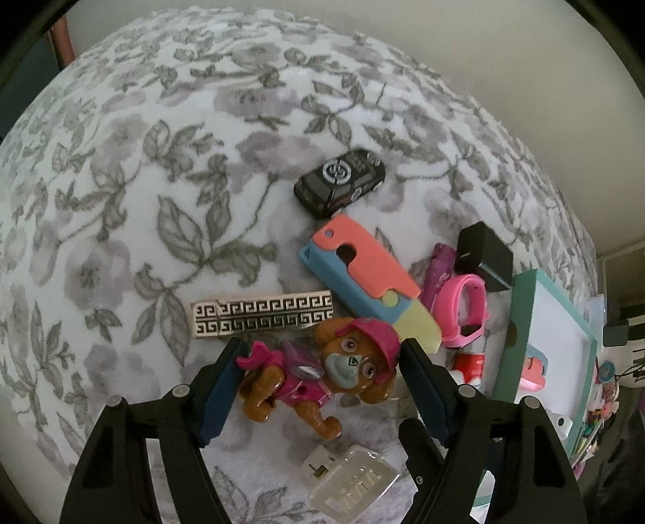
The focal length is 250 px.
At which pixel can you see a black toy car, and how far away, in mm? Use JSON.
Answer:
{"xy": [341, 181], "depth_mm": 144}

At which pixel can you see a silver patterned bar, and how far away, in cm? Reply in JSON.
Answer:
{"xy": [262, 317], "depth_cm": 13.0}

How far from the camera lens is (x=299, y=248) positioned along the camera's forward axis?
157mm

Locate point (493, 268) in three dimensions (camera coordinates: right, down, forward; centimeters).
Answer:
(13.4, -0.7, 16.0)

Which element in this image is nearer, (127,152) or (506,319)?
(127,152)

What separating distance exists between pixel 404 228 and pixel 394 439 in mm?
157

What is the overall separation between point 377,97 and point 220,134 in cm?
16.5

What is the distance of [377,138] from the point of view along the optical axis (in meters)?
0.192

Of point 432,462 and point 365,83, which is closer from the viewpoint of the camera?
point 432,462

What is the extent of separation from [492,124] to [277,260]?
0.386 m

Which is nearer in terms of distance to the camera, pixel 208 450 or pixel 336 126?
pixel 208 450

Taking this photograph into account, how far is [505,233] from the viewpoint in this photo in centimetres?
20.7

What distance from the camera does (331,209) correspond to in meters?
0.154

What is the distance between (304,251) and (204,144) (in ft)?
0.395

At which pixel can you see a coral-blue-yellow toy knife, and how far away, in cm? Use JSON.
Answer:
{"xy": [367, 278], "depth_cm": 14.0}

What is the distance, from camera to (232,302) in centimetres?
12.7

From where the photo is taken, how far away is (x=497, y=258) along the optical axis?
16.2 cm

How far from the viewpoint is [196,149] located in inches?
6.09

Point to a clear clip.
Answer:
(351,480)

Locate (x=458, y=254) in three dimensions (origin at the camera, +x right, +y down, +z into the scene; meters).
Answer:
(0.112, -0.018, 0.181)

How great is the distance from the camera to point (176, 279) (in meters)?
0.135
